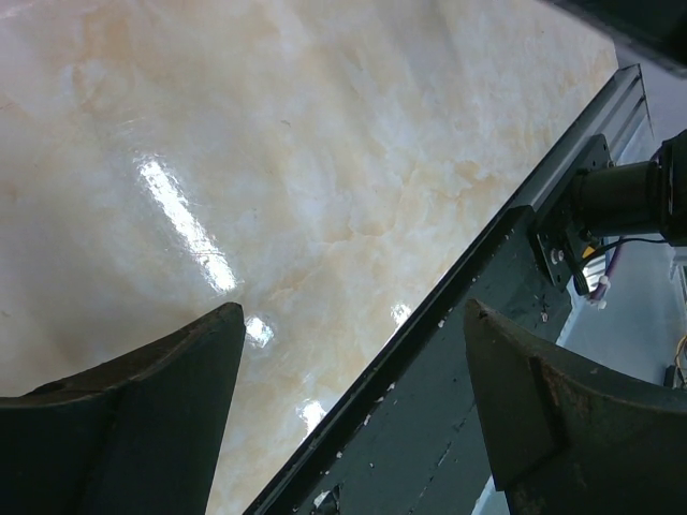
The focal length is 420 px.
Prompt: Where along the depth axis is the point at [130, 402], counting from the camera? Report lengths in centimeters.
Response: 7 centimeters.

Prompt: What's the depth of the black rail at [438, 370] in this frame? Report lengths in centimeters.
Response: 25 centimeters.

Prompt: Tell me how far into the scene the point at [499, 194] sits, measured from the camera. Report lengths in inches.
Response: 12 inches.

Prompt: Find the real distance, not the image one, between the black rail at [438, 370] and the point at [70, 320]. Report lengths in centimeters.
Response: 19 centimeters.

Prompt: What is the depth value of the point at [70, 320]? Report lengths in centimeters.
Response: 13 centimeters.

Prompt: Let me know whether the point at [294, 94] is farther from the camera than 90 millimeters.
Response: Yes.

